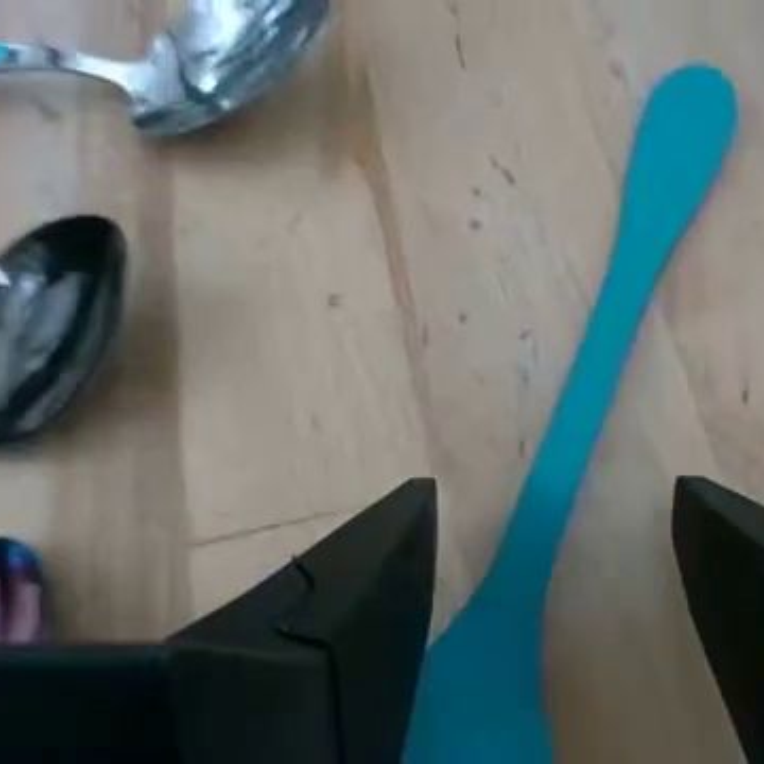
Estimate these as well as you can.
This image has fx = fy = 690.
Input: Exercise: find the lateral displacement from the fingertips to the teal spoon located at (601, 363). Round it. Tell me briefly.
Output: Looks like 1 cm to the right.
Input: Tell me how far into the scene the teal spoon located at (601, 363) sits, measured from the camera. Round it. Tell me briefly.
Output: Depth: 13 cm.
